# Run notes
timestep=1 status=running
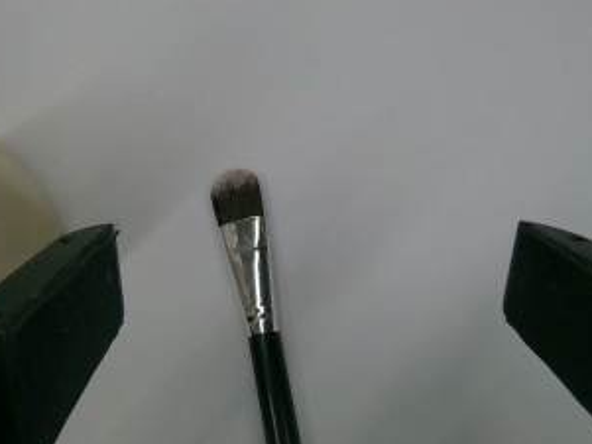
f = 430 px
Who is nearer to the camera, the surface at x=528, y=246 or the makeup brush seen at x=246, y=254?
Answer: surface at x=528, y=246
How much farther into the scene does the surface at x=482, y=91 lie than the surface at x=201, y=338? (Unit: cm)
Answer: 2.9
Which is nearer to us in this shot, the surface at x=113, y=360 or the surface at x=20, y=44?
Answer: surface at x=113, y=360
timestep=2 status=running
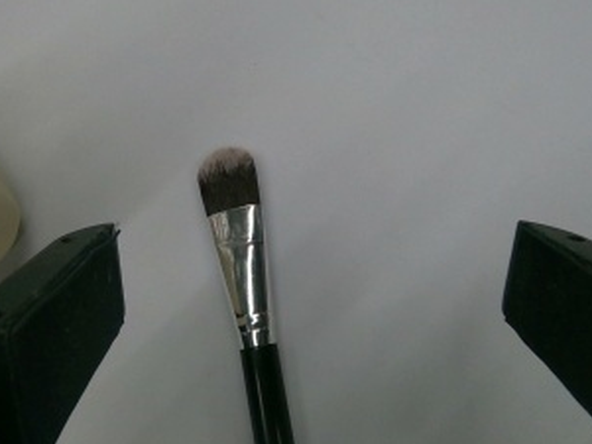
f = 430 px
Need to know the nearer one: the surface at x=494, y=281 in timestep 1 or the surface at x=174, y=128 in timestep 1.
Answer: surface at x=494, y=281 in timestep 1
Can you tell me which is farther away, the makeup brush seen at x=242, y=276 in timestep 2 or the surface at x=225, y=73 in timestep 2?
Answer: surface at x=225, y=73 in timestep 2
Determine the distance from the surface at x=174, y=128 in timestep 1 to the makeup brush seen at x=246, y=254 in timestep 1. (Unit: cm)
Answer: 7.2
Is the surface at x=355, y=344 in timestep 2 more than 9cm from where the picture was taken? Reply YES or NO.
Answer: YES.
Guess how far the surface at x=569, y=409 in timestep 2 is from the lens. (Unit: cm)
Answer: 13.3
